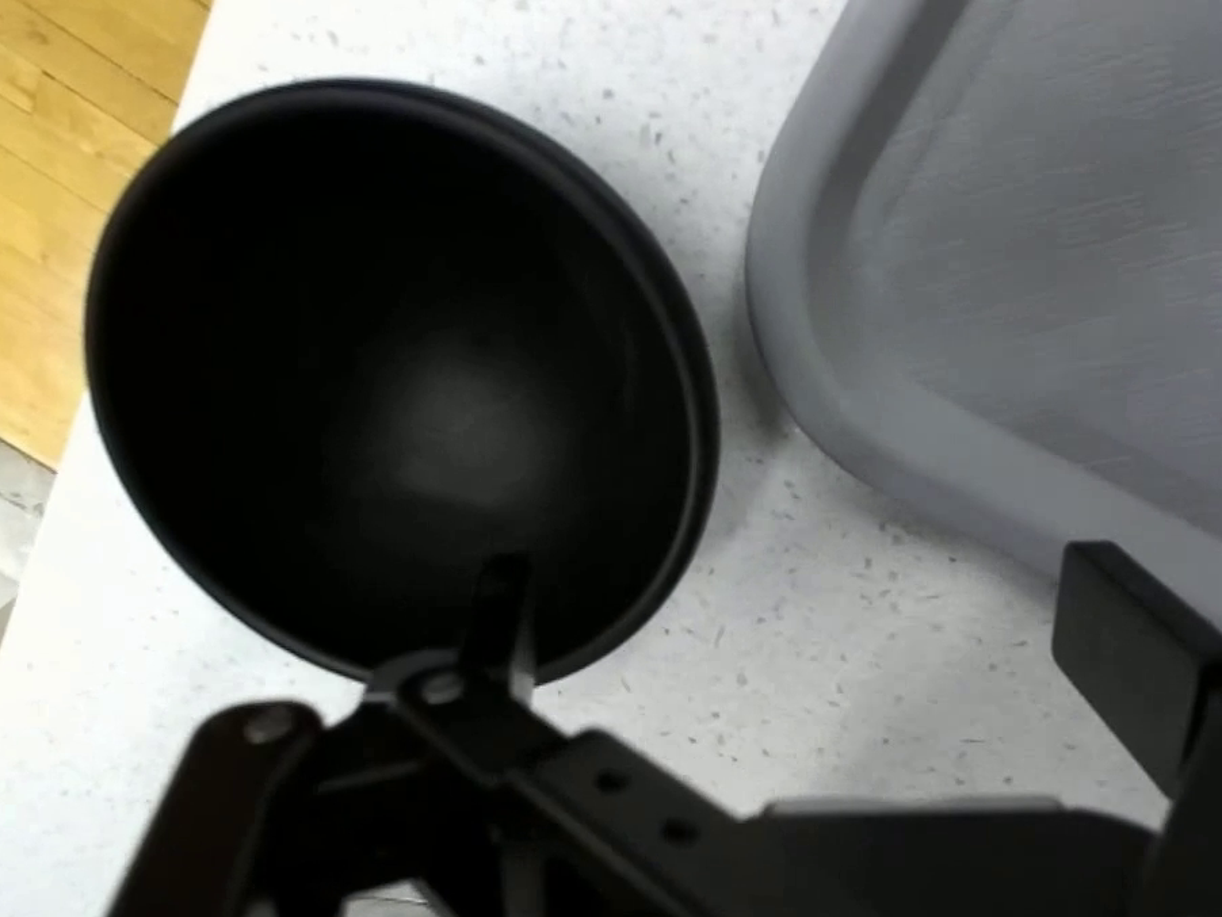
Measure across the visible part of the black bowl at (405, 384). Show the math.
Physical span ≈ 11.7 cm
Edge pixels: (90, 375), (713, 384)
Span in the image = sqrt((713 - 90)^2 + (384 - 375)^2) = 623 px
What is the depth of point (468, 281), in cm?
21.8
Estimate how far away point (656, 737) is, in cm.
28.2
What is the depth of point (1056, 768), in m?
0.260
